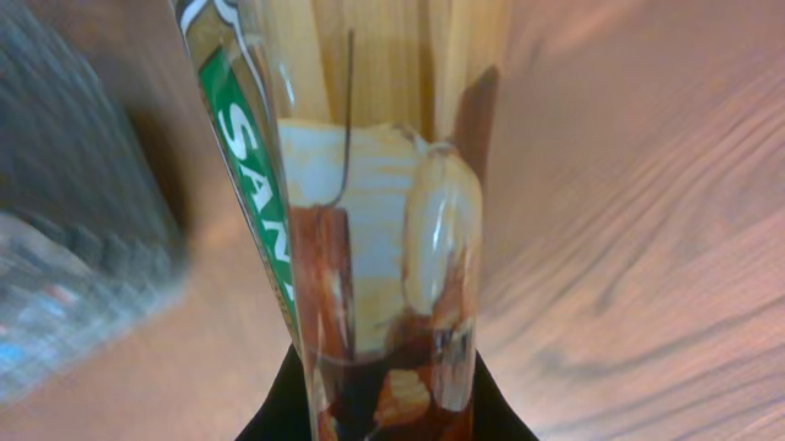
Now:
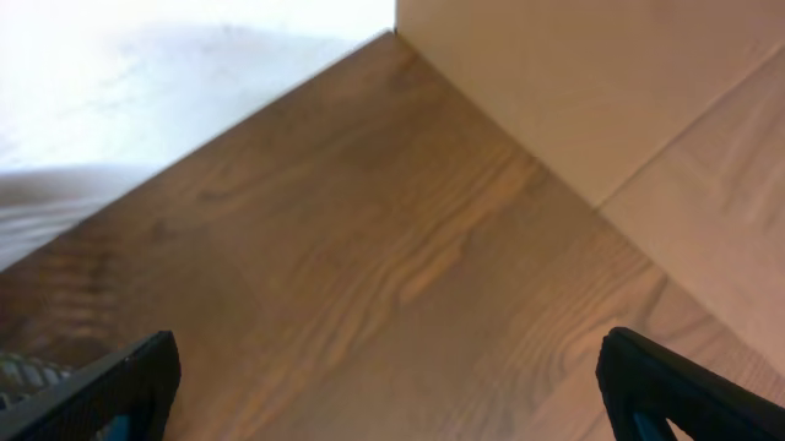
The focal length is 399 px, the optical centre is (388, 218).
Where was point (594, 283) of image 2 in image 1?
out of view
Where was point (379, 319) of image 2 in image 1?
[509, 72]
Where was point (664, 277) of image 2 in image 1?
out of view
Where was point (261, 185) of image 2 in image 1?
out of view
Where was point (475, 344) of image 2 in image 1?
[656, 125]
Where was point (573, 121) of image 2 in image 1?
out of view
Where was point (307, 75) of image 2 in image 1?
out of view
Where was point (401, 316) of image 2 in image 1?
[544, 72]
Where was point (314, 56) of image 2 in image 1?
out of view
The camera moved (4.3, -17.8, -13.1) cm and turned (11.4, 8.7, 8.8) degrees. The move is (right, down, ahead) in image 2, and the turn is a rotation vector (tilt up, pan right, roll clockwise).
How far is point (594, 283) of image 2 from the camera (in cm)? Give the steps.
Same point in image 1: out of view, so can't triangulate
Estimated depth ≈ 48.2 cm
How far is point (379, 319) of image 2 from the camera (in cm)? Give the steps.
Same point in image 1: (509, 72)
Lens distortion: small
Without the rotation = (509, 72) rotated by (-11.4, -8.7, -8.8) degrees = (425, 149)
Parallax in y = 149 - 319 = -170 px
Pixels from centre = 149 - 218 = -69 px
Depth = (focal length · move down - pixels from centre · move ahead) / parallax = (399 · (-17.8) - (-69) · (-13.1)) / (-170) = (-7102.2 - 903.9) / (-170) = -8006.1 / (-170) = 47.1 cm
